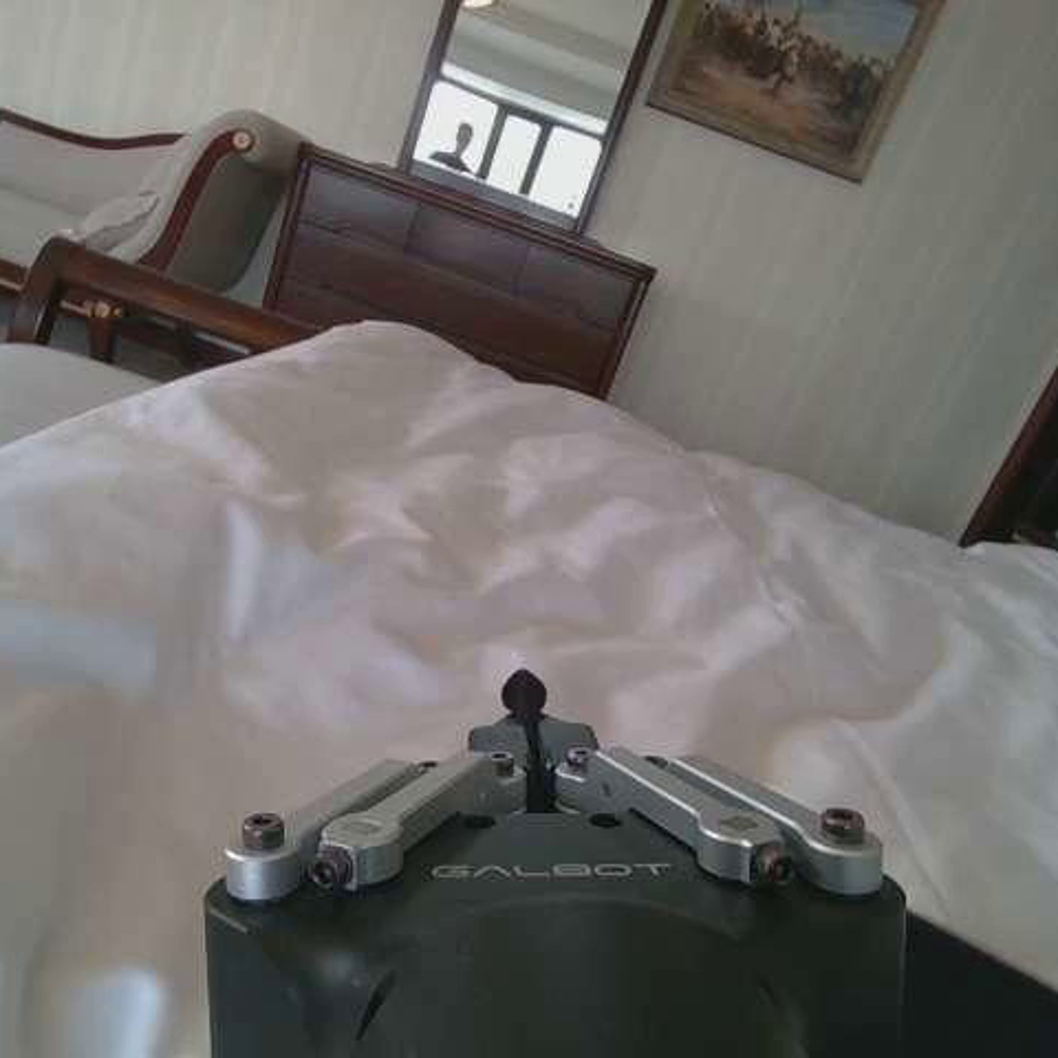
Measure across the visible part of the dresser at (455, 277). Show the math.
Physical size ≈ 112.1 cm
Opposite edges: (284, 227), (631, 329)
Apparent size = √((631 − 284)² + (329 − 227)²) = 362 px
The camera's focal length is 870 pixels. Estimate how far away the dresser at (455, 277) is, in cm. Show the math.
Depth = focal length × physical size ÷ apparent size = 870 × 112.1 ÷ 362 = 269.4 cm
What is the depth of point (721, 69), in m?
2.894
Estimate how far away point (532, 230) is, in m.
2.651
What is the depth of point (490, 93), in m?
2.931
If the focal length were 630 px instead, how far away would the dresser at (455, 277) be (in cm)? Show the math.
Depth = focal length × physical size ÷ apparent size = 630 × 112.1 ÷ 362 = 195.1 cm
